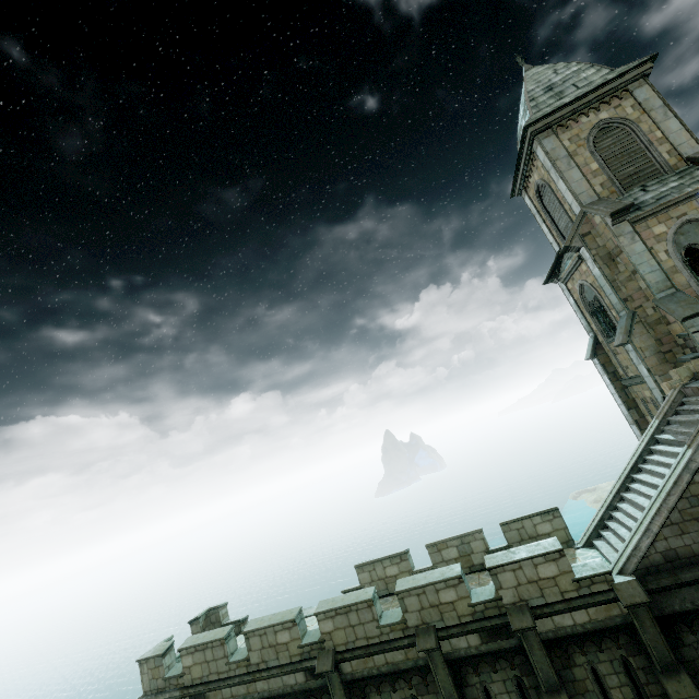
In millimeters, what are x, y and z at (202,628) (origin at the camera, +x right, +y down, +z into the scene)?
(-6797, 12912, 16172)

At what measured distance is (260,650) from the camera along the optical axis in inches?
484

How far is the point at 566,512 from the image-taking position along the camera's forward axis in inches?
3113

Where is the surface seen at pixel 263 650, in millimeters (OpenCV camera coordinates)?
(-3007, 10553, 12258)

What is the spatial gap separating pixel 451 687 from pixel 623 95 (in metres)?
24.2

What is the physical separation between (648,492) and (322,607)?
11.2 meters

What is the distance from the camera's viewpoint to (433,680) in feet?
35.0

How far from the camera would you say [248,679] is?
12.2 meters

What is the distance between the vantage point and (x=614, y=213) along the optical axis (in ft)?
45.8

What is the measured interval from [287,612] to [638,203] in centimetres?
2110

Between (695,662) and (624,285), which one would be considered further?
(624,285)

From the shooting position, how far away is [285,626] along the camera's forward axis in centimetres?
1216

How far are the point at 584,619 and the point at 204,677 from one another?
13.0 meters

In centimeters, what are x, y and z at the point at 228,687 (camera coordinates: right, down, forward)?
(-426, 1194, 1234)

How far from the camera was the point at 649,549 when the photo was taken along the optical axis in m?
9.55

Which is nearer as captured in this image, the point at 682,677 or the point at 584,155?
the point at 682,677

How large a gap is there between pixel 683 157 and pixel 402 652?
71.6ft

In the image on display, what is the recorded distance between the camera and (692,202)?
13.8 m

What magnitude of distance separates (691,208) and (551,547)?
14.1 m

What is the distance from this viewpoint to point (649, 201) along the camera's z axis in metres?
14.2

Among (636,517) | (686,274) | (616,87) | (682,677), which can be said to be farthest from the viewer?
(616,87)

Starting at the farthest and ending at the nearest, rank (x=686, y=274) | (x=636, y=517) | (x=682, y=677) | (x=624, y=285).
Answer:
(x=624, y=285), (x=686, y=274), (x=636, y=517), (x=682, y=677)
